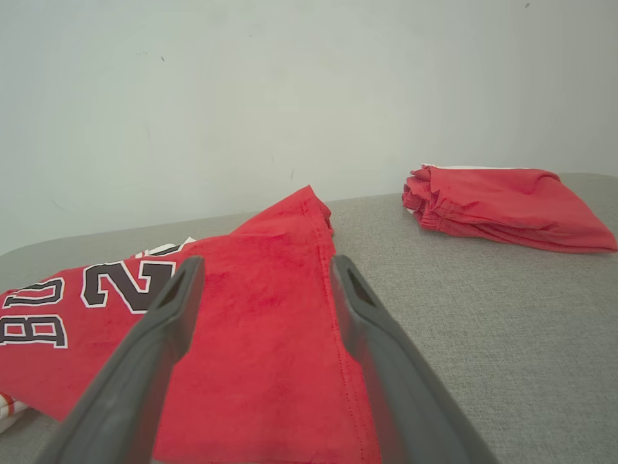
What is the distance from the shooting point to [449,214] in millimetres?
300

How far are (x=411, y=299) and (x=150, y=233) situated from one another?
1.152ft

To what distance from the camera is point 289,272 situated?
265mm

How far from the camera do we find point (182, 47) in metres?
0.50

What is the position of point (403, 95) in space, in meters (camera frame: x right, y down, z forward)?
(0.149, -0.218, 0.520)

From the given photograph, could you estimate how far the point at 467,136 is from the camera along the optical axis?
546 mm

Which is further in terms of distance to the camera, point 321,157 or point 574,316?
point 321,157

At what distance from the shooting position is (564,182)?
41.7 centimetres

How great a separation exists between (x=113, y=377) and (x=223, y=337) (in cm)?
17.7

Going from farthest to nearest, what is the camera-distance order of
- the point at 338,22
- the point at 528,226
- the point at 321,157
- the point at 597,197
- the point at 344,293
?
the point at 321,157 → the point at 338,22 → the point at 597,197 → the point at 528,226 → the point at 344,293

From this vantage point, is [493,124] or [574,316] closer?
[574,316]

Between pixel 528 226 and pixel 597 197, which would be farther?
pixel 597 197

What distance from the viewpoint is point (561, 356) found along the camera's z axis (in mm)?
207

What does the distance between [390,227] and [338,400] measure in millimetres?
206

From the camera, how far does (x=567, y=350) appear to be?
0.21 metres

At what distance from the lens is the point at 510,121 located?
1.736ft

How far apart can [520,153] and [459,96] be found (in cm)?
14.4

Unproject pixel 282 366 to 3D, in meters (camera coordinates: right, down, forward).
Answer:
(-0.018, 0.092, 0.218)

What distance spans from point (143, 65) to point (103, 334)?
0.49 meters

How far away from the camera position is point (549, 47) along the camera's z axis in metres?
0.47

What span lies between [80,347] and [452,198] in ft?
1.10

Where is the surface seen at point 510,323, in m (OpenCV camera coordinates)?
(0.138, 0.063, 0.231)

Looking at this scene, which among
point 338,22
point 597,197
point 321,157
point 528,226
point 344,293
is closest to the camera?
point 344,293
